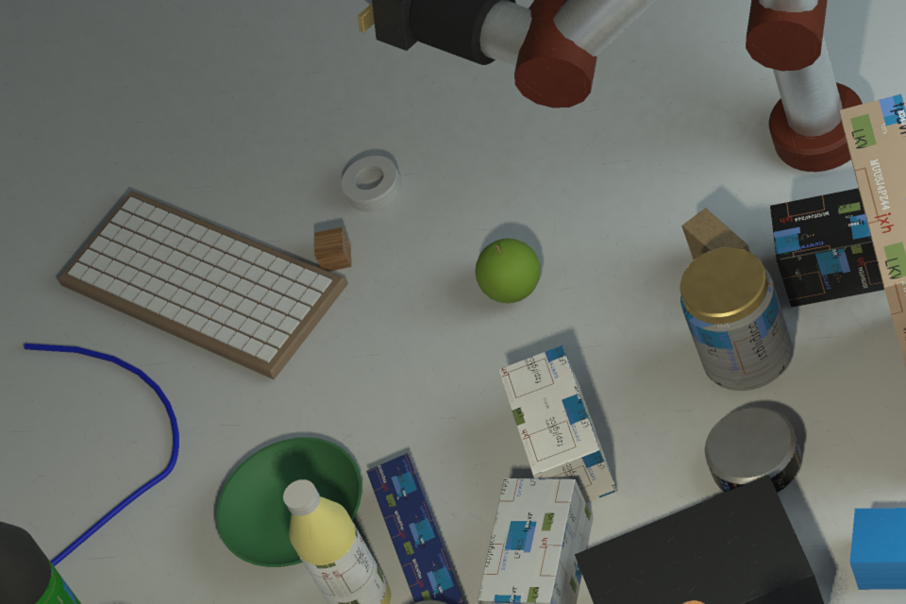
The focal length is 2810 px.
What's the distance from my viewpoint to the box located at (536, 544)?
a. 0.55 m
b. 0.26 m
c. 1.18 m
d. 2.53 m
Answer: d.
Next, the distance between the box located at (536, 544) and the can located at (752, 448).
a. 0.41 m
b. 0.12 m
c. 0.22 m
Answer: c.
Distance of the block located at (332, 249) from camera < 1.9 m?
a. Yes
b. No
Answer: b.
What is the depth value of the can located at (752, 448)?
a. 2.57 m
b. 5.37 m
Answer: a.
